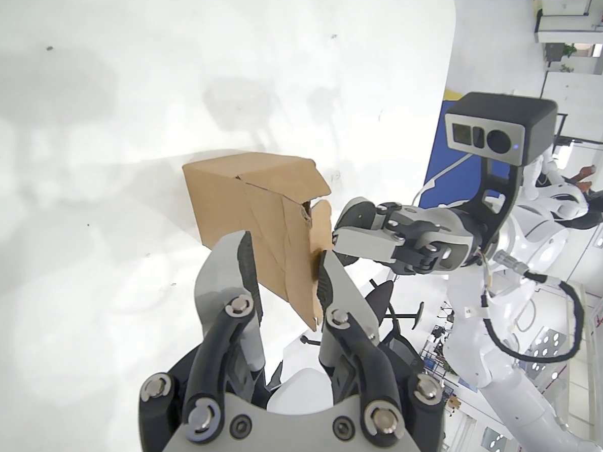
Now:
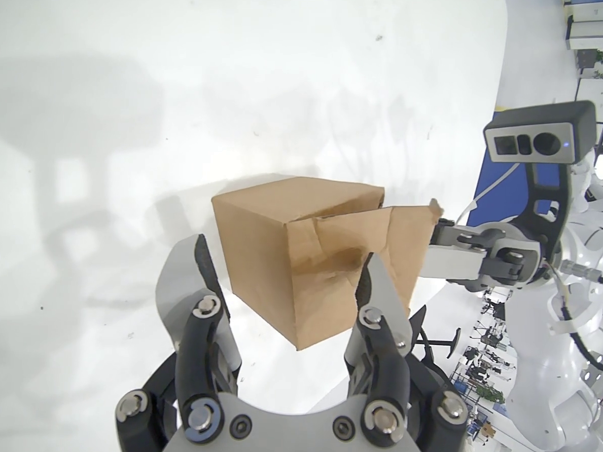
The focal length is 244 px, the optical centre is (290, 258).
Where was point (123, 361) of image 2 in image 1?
[137, 281]
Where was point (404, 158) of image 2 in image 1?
[357, 137]
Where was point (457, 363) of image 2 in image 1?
[426, 341]
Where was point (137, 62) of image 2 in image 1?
[152, 55]
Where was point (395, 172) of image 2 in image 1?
[349, 148]
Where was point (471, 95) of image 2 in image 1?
[417, 85]
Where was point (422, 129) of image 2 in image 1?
[372, 113]
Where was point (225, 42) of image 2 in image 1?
[212, 42]
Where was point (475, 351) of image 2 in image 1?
[442, 330]
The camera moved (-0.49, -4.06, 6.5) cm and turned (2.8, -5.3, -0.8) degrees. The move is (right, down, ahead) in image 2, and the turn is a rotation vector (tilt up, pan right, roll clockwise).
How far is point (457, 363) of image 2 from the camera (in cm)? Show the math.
Same point in image 1: (426, 341)
Lens distortion: too large to triangulate
Depth ≈ 661.9 cm
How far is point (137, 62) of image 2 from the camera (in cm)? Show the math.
Same point in image 1: (152, 55)
Lens distortion: too large to triangulate
Depth ≈ 11.2 cm
